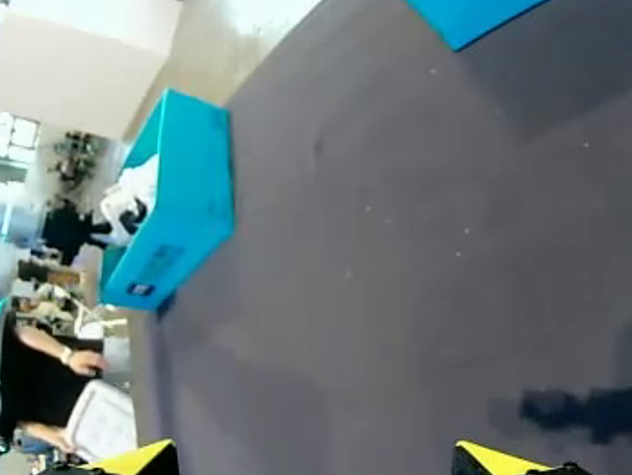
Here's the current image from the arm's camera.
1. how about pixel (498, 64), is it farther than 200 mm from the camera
yes
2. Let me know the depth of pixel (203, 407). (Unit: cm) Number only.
56.9
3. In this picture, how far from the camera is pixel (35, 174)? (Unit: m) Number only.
6.055
